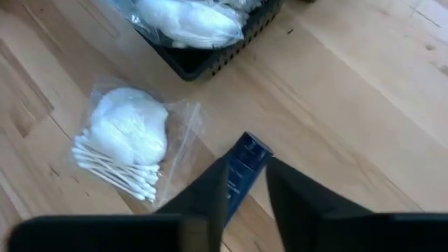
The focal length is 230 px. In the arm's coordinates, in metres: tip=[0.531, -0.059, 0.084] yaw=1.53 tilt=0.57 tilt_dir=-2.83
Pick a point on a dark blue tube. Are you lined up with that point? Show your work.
Dark blue tube: at (246, 155)
Where the gripper would land: (261, 165)
Offset right in the picture ≈ -0.010 m
Offset up in the picture ≈ 0.007 m
Picture right, in the arm's axes = (cos(yaw), sin(yaw)) = (cos(1.53), sin(1.53)) = (0.041, 0.999)
Picture up, in the arm's axes = (-sin(yaw), cos(yaw)) = (-0.999, 0.041)
Move = offset right × picture right + offset up × picture up = -0.010 × (0.041, 0.999) + 0.007 × (-0.999, 0.041) = (-0.007, -0.010) m
Goal = tip + move = (0.531, -0.059) + (-0.007, -0.010) = (0.524, -0.069) m
Distance to move = √((-0.007)² + (-0.010)²) = 0.012 m
Lined up (within 0.02 m)? 0.012 < 0.02, so yes
